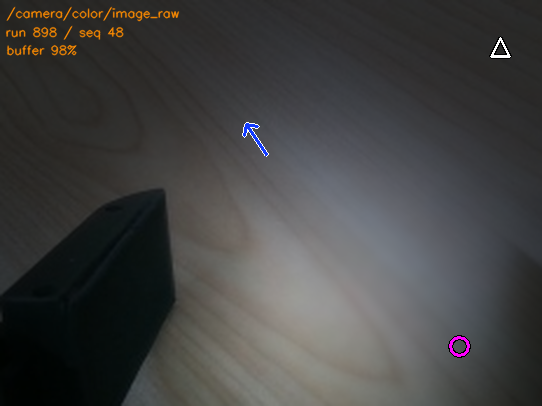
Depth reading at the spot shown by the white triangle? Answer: 5.0 inches.
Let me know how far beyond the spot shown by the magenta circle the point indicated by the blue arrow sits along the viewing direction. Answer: 1.1 inches.
